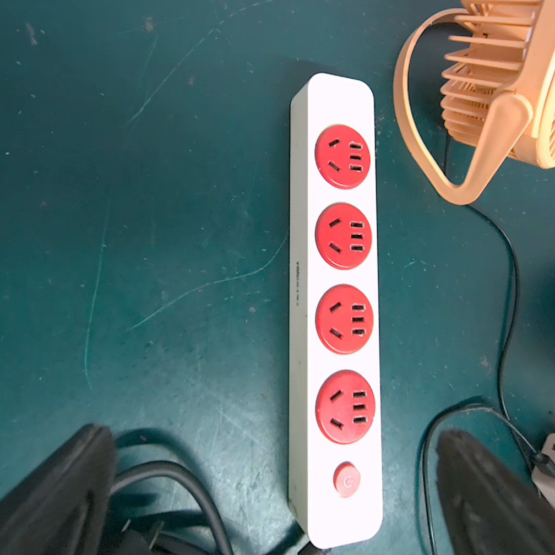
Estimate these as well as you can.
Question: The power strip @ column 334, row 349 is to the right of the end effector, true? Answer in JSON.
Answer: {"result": true}

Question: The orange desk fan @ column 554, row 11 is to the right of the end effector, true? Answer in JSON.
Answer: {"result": true}

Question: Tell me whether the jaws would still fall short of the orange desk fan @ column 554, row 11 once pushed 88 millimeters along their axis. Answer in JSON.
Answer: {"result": true}

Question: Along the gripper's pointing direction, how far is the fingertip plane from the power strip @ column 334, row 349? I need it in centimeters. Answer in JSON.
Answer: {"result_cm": 9.1}

